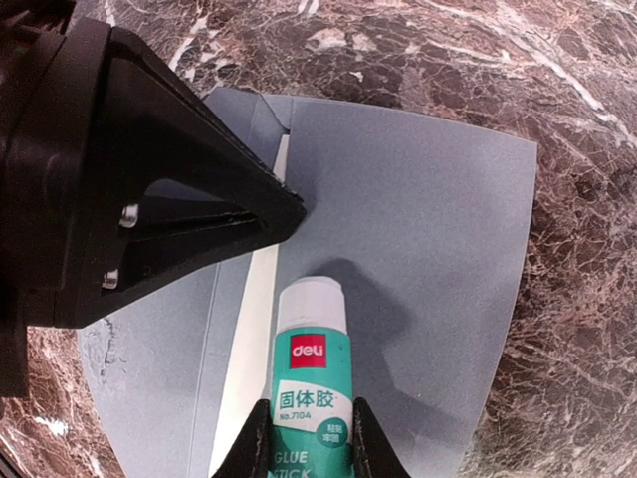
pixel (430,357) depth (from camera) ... 110 mm
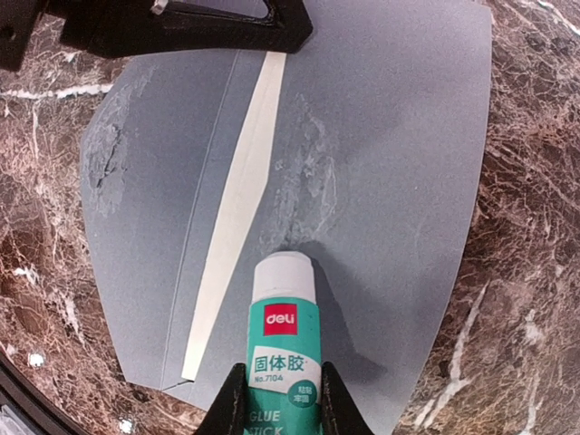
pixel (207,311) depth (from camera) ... 123 mm
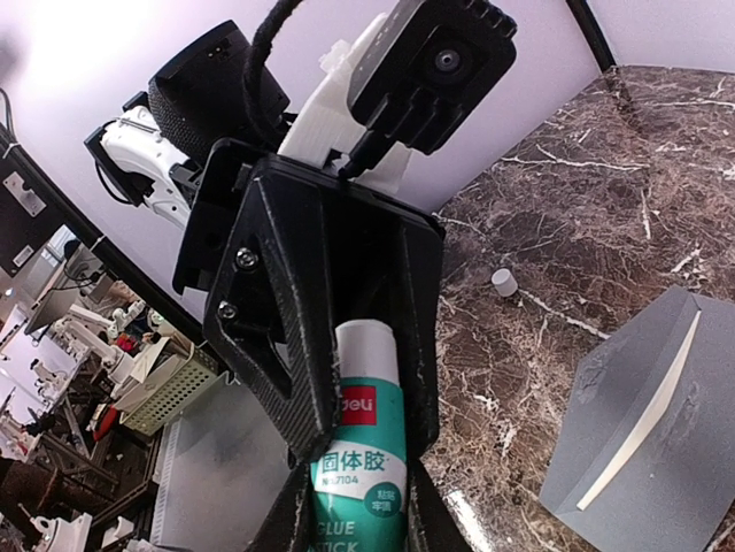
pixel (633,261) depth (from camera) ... 326 mm
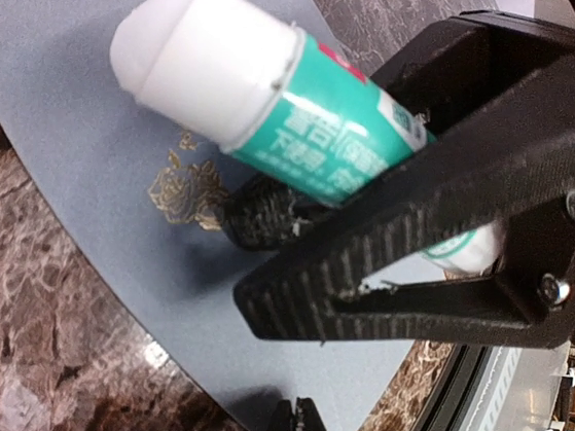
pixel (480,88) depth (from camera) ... 77 mm
